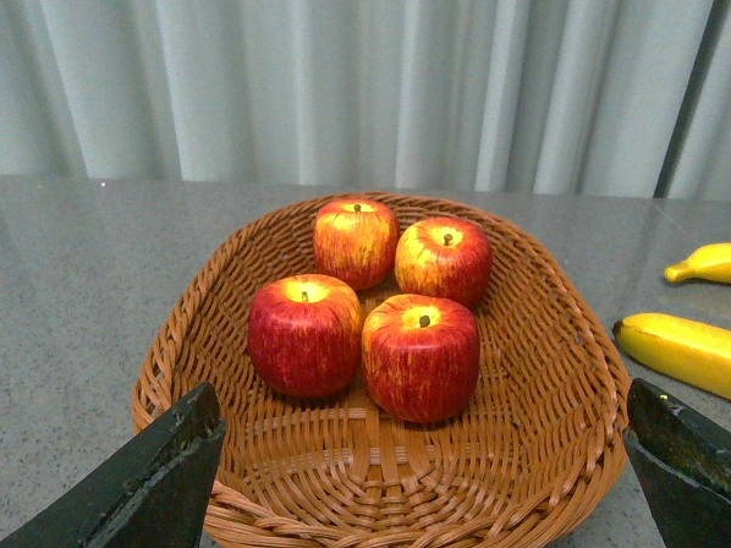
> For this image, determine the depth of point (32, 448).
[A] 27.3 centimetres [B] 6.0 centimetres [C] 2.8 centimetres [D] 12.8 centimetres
A
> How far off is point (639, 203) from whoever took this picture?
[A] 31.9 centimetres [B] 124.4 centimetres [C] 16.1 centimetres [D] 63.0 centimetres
D
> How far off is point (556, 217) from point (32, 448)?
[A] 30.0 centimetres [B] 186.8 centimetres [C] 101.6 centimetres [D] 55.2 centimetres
D
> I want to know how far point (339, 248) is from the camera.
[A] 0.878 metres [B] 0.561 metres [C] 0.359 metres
C
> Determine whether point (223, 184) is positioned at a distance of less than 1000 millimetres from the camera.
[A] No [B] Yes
B
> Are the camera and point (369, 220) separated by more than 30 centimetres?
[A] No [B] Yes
B
